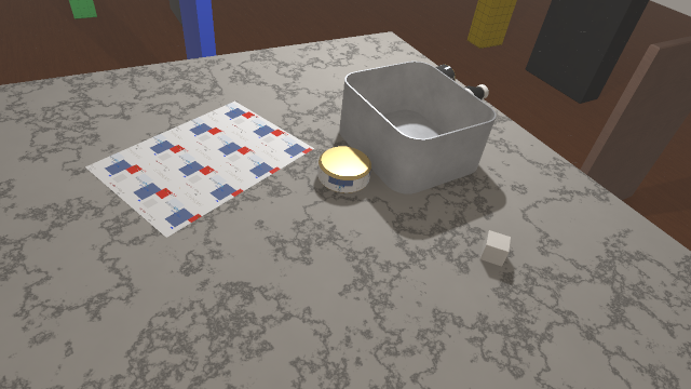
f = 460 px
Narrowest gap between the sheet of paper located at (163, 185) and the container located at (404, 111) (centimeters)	6.3
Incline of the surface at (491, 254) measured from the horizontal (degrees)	90
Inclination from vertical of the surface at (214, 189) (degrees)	90
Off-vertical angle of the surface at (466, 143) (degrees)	0
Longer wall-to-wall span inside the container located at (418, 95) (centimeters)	21.2
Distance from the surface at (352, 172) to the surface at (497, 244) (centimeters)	23.7
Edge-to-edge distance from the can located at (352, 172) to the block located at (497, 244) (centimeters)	20.0
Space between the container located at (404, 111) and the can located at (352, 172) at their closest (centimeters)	1.3
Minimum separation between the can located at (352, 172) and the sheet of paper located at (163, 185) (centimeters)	4.4
